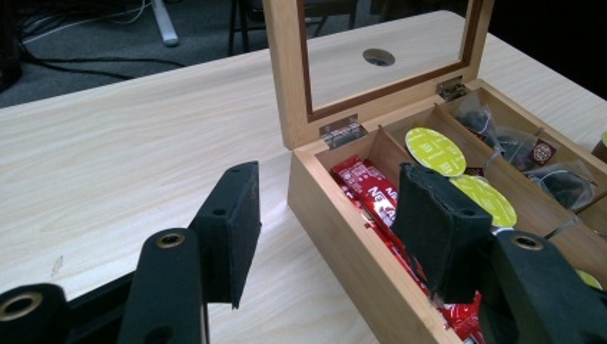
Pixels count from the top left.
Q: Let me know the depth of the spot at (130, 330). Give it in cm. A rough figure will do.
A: The camera is 5 cm from the spot at (130, 330).
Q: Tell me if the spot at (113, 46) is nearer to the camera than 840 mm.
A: no
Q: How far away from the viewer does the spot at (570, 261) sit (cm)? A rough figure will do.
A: Looks like 23 cm.
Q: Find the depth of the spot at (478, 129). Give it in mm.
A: Close to 280 mm.
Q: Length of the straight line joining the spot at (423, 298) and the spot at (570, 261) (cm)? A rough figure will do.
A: That's roughly 15 cm.
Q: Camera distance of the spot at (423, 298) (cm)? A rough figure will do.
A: The spot at (423, 298) sits about 17 cm away.
